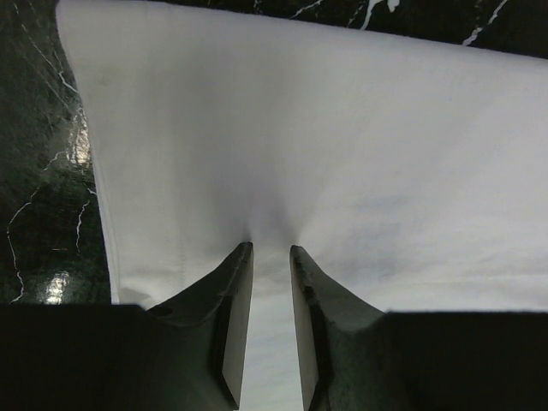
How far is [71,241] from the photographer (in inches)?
5.29

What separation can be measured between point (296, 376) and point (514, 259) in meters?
0.16

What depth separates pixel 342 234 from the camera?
0.16m

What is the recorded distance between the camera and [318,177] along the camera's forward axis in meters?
0.14

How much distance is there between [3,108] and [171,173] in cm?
5.4

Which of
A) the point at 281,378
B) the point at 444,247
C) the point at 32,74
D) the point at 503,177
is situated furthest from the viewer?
the point at 281,378

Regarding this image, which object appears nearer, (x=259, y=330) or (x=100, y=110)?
(x=100, y=110)

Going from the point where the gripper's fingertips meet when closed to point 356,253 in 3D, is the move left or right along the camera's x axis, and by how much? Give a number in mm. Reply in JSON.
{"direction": "right", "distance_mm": 43}

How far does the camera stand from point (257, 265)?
0.524ft

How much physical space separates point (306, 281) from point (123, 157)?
0.250ft

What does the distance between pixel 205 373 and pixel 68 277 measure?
4.60 inches

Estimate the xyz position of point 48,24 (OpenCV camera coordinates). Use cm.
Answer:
(-6.4, -5.2, 9.2)

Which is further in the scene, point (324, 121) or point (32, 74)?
point (324, 121)

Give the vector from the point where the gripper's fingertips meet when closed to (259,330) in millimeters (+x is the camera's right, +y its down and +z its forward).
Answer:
(-8, 51, 44)

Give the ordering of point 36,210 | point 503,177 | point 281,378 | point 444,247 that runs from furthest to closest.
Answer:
point 281,378 → point 444,247 → point 503,177 → point 36,210

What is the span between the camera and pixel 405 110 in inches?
5.00

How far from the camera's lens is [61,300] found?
15.2cm

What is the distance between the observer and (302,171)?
13.5cm

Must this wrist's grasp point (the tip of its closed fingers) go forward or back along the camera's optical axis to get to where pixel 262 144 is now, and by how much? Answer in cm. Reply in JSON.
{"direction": "back", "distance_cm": 2.4}

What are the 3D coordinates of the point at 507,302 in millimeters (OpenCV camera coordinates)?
(153, 62, 218)

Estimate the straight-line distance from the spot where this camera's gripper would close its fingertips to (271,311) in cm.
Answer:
5.2

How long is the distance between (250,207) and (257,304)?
6.5 centimetres

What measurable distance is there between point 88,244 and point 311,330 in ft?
0.35

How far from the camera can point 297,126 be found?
0.12 m

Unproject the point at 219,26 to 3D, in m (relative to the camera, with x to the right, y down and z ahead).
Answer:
(-0.017, -0.054, 0.098)

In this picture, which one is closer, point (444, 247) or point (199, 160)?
point (199, 160)

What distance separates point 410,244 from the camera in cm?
17.1
